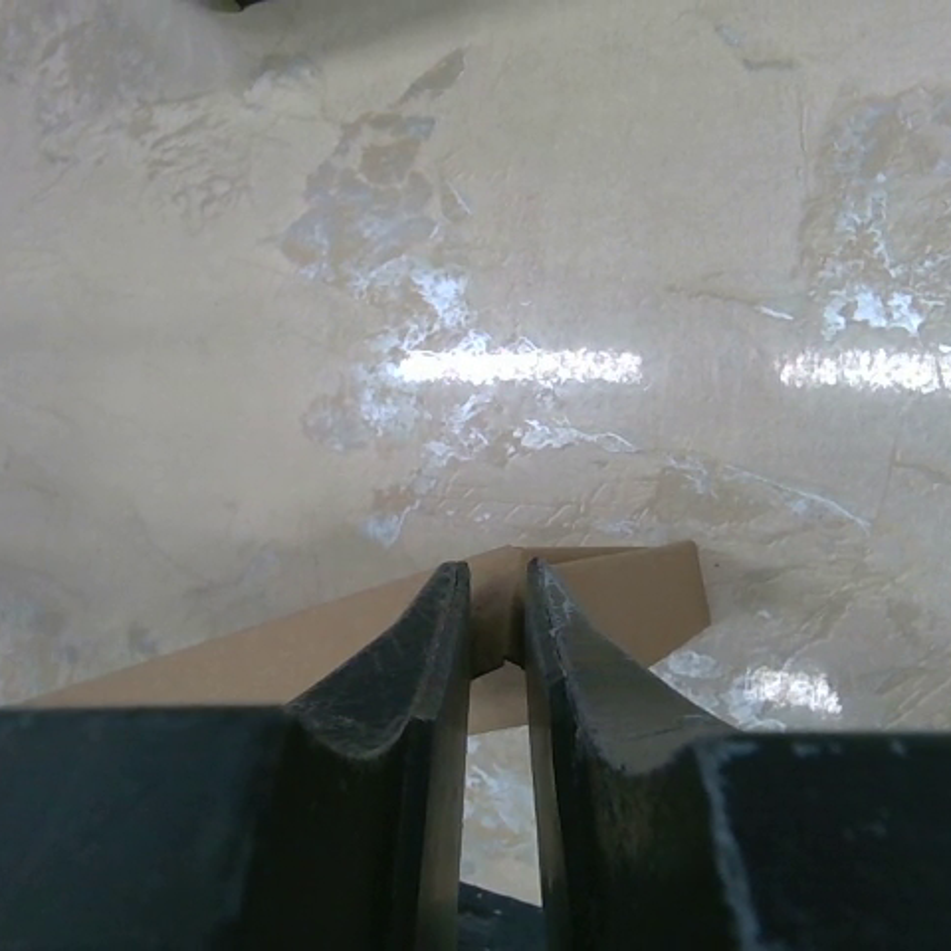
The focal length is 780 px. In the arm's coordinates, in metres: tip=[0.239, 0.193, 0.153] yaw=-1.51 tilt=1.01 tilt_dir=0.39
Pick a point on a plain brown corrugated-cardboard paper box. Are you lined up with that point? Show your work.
Plain brown corrugated-cardboard paper box: pixel (640, 595)
Spot straight below the gripper: (513, 579)
Error right in the picture ≈ 0.005 m
Error up in the picture ≈ -0.007 m
Picture right, in the arm's axes = (cos(yaw), sin(yaw)) = (cos(-1.51), sin(-1.51)) = (0.061, -0.998)
Picture up, in the arm's axes = (-sin(yaw), cos(yaw)) = (0.998, 0.061)
Move = error right × picture right + error up × picture up = 0.005 × (0.061, -0.998) + (-0.007) × (0.998, 0.061) = (-0.007, -0.005) m
Target = tip + move = (0.239, 0.193) + (-0.007, -0.005) = (0.232, 0.188) m
Length of the move = √((-0.007)² + (-0.005)²) = 0.009 m
Lined up (within 0.02 m)? 0.009 < 0.02, so yes
